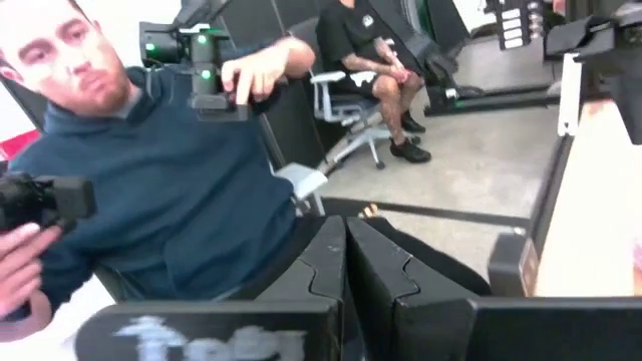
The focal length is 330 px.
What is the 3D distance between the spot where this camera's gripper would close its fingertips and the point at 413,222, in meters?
1.696

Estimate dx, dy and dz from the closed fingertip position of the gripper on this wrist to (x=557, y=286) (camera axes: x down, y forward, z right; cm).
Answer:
(7.5, 17.7, 20.1)

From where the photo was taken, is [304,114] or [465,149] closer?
[465,149]

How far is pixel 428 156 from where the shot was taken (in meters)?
2.190

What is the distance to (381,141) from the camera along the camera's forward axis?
105.82 inches

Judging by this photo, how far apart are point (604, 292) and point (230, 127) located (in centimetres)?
55.0

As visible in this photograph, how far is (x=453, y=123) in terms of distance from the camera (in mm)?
2547

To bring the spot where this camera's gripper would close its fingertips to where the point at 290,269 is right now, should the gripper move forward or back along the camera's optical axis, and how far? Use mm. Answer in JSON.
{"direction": "back", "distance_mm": 39}

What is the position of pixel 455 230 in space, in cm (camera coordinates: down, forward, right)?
(23.8, 155.4, 65.8)

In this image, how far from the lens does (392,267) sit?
0.070m

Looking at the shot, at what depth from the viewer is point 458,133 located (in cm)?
238.8

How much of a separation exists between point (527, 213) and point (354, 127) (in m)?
1.762

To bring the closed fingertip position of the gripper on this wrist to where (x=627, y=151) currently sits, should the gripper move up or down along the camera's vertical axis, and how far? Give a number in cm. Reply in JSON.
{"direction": "up", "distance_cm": 5.3}

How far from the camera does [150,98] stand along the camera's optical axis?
530 millimetres

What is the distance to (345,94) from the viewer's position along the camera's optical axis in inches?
88.47

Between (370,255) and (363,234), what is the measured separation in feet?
0.043

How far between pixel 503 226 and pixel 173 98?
1.465 metres

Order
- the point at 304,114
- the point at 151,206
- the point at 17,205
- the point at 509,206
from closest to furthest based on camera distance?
the point at 17,205 → the point at 151,206 → the point at 509,206 → the point at 304,114

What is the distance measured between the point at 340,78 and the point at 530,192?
1.298 meters

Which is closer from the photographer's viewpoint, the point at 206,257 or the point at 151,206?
the point at 151,206

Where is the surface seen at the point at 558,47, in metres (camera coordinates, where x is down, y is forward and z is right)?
(-0.106, 0.258, 0.192)

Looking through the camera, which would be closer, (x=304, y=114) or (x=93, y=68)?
(x=93, y=68)

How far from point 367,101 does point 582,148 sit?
1.880 metres

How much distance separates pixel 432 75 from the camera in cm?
68.6

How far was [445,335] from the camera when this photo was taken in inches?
1.65

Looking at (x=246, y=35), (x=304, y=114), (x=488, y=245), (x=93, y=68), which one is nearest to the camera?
(x=93, y=68)

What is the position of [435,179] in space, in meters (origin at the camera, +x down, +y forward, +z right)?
(-0.002, 1.987, 0.717)
